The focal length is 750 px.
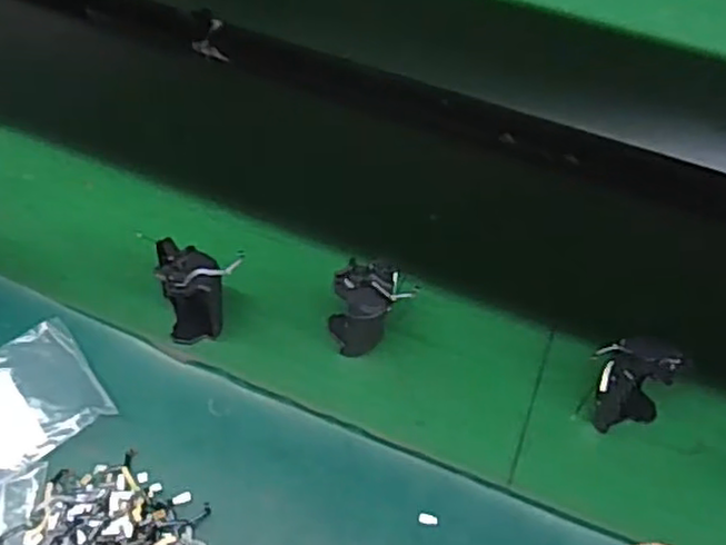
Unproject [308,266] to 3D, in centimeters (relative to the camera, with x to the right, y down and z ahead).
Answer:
(-4.3, -0.5, 58.0)

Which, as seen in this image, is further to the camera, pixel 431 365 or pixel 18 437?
pixel 431 365

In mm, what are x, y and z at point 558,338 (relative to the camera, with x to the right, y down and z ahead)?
(144, 49, 562)

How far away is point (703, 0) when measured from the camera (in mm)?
783

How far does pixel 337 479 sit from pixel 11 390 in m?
0.228

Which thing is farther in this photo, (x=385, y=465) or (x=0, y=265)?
(x=0, y=265)

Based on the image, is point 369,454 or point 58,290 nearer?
point 369,454

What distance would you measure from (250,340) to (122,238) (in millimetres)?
138

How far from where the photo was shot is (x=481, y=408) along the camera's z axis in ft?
1.714

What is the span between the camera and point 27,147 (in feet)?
2.080

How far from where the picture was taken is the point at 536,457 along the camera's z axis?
1.667ft

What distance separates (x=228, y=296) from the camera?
559mm

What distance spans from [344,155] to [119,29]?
10.29 inches

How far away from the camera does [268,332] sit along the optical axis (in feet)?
1.798

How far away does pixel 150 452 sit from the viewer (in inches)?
18.90

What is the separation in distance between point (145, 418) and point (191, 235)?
15.5cm

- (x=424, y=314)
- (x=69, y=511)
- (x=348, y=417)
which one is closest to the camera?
(x=69, y=511)

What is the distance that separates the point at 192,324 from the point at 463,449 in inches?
8.32

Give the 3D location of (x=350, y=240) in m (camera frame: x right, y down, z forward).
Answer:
(-0.013, -0.032, 0.764)

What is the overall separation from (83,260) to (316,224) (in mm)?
262

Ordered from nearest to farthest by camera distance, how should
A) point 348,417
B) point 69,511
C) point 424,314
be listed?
point 69,511
point 348,417
point 424,314

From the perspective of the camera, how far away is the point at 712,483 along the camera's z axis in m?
0.500

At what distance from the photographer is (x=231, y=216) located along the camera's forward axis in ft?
1.986
